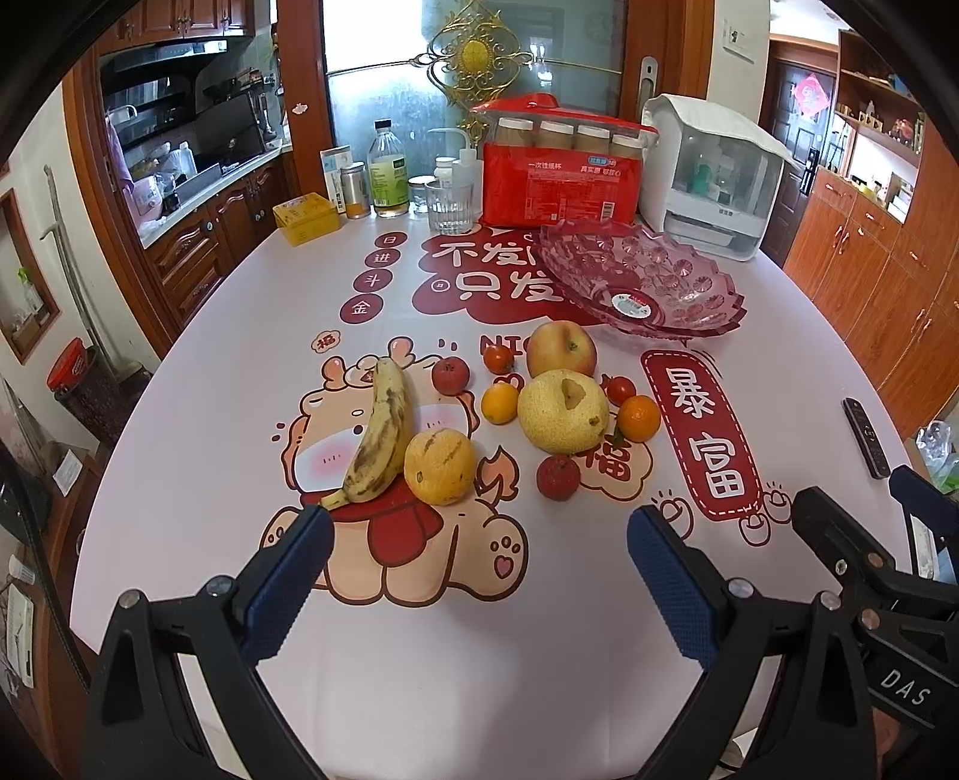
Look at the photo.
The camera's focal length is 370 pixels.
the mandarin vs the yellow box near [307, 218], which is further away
yellow box
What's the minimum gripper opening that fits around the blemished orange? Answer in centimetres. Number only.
5.1
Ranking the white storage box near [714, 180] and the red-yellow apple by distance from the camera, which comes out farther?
white storage box
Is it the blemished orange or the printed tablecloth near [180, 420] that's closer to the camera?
blemished orange
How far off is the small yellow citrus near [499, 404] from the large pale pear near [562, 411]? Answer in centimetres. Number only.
6.2
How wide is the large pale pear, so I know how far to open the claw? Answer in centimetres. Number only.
7.0
